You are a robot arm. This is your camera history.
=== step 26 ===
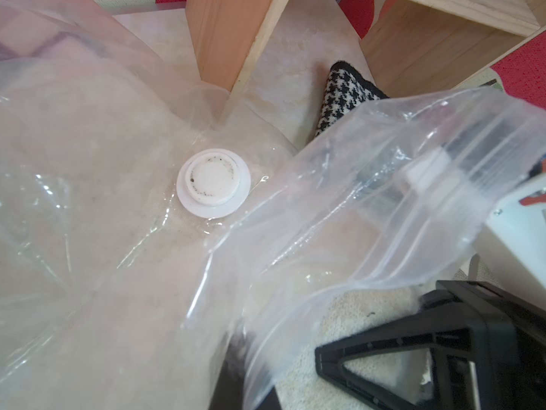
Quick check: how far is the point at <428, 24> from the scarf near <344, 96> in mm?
195 millimetres
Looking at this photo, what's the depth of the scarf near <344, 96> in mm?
414 millimetres
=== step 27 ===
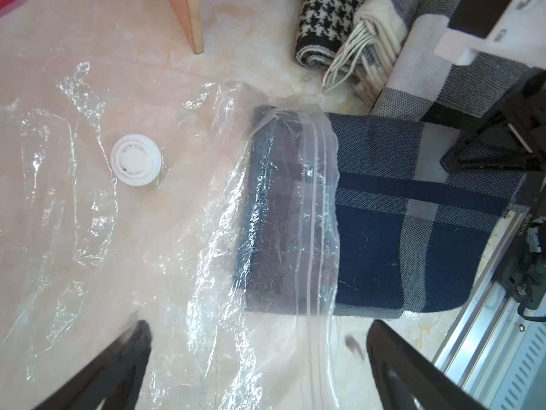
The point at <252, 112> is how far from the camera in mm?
316 millimetres
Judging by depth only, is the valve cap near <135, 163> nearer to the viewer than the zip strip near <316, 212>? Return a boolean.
false
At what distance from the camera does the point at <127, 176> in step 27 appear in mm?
259 millimetres
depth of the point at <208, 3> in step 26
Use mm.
292 millimetres
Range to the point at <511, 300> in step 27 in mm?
356 millimetres
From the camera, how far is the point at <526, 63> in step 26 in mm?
484 millimetres
